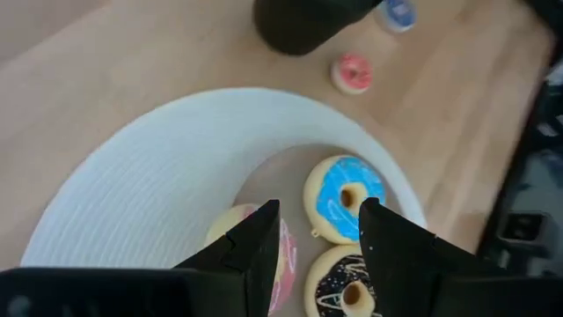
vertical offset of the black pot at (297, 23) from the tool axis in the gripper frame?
up by 8.5 cm
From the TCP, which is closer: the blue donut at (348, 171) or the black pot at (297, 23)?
blue donut
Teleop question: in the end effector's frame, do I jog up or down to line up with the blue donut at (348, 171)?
down
